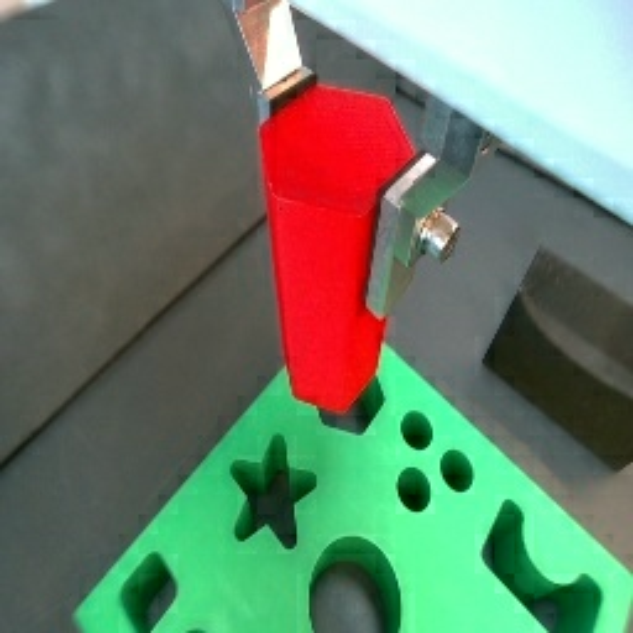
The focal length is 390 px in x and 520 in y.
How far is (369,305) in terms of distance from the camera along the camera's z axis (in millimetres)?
133

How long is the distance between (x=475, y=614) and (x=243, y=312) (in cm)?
26.0

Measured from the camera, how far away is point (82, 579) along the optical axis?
267mm

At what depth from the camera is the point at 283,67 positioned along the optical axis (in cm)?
13.3

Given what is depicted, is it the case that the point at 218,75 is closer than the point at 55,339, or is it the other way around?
the point at 55,339

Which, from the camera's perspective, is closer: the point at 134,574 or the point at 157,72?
the point at 134,574

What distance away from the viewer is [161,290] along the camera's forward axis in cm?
37.0

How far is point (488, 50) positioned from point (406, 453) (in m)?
0.222

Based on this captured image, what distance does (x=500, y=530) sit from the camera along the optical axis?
0.267 m

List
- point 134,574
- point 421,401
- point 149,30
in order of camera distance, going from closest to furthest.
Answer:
1. point 134,574
2. point 421,401
3. point 149,30

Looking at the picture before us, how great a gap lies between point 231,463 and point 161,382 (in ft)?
0.387

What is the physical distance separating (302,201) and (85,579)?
27.2 centimetres

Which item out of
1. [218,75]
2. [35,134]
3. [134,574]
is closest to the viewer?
[134,574]

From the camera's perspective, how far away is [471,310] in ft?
1.258

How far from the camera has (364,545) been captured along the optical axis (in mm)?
243

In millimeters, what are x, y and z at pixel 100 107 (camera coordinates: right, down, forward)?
(-180, -137, 330)

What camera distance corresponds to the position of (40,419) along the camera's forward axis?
0.313 metres

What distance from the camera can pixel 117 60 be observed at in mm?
335

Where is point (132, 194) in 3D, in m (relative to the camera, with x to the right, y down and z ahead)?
(-0.160, -0.085, 0.350)

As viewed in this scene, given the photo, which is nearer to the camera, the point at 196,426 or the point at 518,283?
the point at 196,426

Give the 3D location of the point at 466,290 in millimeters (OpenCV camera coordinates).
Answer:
(161, -22, 395)

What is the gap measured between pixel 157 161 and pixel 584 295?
1.357 ft

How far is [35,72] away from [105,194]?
8.1 centimetres
